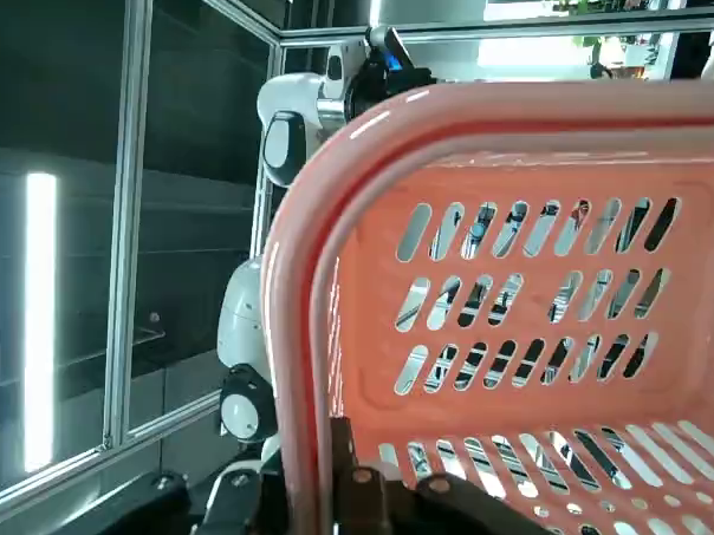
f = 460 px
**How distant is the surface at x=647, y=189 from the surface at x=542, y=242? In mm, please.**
63 millimetres

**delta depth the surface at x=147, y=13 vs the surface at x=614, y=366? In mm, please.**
715 millimetres

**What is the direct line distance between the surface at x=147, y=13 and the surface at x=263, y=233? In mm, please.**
679 millimetres

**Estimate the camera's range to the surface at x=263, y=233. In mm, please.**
1482 millimetres

